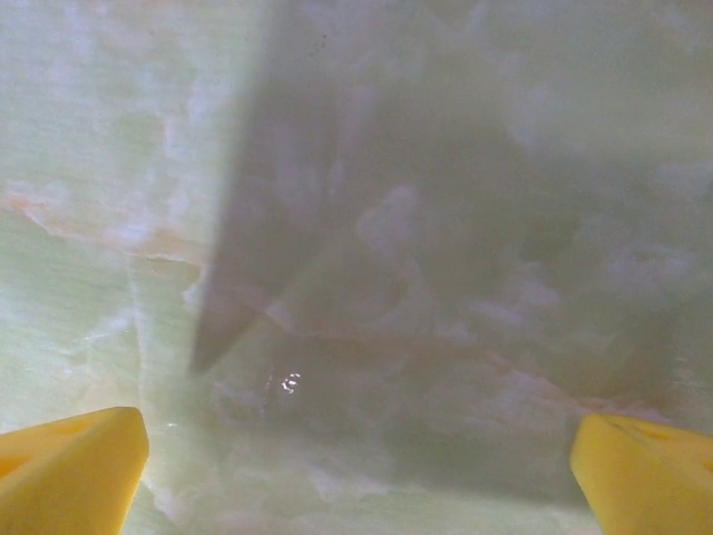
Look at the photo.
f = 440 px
distance camera to the spot at pixel <173, 229> ... 9 cm.
distance camera to the spot at pixel <372, 430> ... 10 cm.
distance camera to the spot at pixel <210, 297> ... 9 cm.
distance camera to the spot at pixel <673, 252> ... 8 cm.
distance camera to the spot at pixel <163, 207> ... 9 cm.
